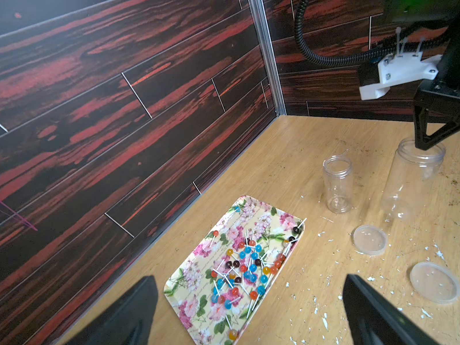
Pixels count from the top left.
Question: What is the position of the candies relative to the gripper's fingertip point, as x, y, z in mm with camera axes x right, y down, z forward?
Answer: (-5, 133, 318)

